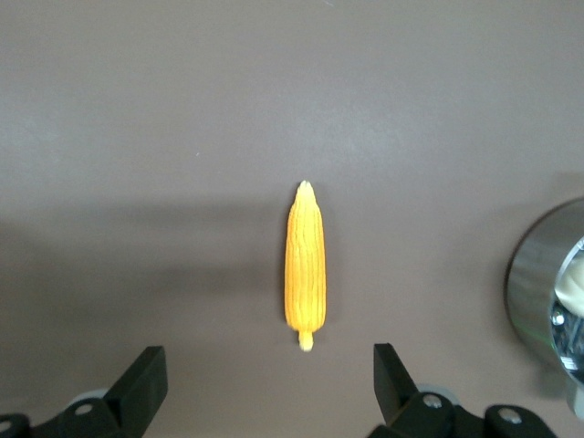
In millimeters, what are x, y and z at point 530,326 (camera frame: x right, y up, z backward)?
(285, -127, -421)

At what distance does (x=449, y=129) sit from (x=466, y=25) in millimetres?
120

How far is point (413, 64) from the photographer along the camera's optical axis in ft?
1.366

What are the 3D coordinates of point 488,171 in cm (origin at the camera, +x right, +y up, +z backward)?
(24.3, 6.2, -43.7)

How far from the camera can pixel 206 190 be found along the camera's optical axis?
17.06 inches

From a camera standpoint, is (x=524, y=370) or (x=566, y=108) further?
(x=524, y=370)

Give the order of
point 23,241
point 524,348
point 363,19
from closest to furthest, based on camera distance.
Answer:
point 363,19
point 23,241
point 524,348

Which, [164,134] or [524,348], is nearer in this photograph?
[164,134]

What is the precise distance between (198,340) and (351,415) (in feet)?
0.767

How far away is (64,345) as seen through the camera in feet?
1.503

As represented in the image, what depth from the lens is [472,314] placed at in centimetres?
46.5

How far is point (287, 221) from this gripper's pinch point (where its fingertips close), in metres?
0.283

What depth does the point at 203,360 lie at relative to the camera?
0.466 m

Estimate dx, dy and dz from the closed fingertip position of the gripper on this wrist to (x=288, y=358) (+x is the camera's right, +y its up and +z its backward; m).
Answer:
(0.004, -0.123, -0.305)

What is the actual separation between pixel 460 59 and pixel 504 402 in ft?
1.508

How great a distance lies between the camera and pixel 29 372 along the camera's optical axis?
0.462 metres

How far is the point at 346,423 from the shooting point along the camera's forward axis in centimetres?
48.4

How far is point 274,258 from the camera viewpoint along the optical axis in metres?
0.449

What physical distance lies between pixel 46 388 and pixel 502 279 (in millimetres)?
619

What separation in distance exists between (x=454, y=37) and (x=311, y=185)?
0.795 ft

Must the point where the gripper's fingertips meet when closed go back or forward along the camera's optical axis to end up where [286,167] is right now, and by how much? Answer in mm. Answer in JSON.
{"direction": "forward", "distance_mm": 268}

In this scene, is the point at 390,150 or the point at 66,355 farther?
the point at 66,355

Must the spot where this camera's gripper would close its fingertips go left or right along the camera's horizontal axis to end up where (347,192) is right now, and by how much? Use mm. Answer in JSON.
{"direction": "right", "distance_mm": 77}

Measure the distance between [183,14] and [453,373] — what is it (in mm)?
569

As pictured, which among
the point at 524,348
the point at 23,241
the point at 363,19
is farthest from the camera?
the point at 524,348

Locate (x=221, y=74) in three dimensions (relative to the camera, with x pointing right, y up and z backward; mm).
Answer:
(-86, 172, -413)

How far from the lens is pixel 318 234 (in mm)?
414
